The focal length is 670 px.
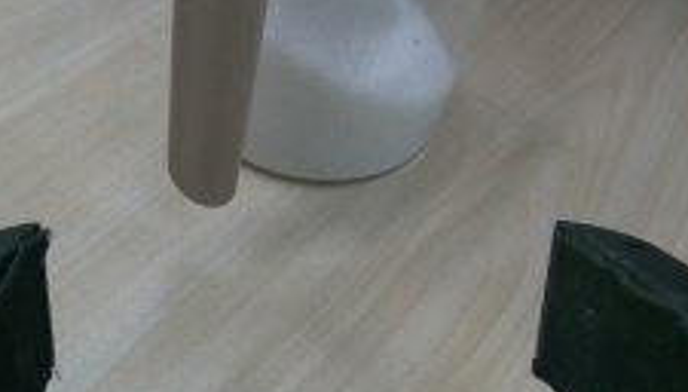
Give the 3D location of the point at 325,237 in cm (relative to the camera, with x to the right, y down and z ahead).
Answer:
(-0.6, 1.1, 18.3)

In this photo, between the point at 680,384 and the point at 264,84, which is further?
the point at 264,84

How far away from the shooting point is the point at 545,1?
0.278 metres

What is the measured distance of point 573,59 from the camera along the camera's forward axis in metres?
0.256

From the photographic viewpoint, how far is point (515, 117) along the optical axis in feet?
0.752

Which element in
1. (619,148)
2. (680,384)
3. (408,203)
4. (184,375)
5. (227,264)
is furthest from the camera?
(619,148)

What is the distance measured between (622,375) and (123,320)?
0.112 metres

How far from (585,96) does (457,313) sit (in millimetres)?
107

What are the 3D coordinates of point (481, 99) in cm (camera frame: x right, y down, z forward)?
(4.5, -3.2, 23.2)

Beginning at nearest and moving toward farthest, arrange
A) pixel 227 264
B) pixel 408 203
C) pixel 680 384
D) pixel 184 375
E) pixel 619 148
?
pixel 680 384, pixel 184 375, pixel 227 264, pixel 408 203, pixel 619 148

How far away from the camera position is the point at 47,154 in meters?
0.181

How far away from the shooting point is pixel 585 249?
0.092 metres

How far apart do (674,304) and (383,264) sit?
0.106m

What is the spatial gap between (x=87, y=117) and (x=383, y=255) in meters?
0.097

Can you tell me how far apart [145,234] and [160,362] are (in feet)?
0.123

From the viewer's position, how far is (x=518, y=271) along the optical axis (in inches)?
7.44

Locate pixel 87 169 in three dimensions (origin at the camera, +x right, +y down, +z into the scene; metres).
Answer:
(-0.073, -0.007, 0.181)

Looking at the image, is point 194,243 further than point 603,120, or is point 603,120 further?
point 603,120

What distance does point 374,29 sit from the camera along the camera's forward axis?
157 millimetres

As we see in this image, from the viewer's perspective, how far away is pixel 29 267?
84mm

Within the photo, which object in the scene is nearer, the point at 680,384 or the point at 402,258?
the point at 680,384

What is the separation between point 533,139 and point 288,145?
3.38 inches

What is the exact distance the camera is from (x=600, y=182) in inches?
8.55
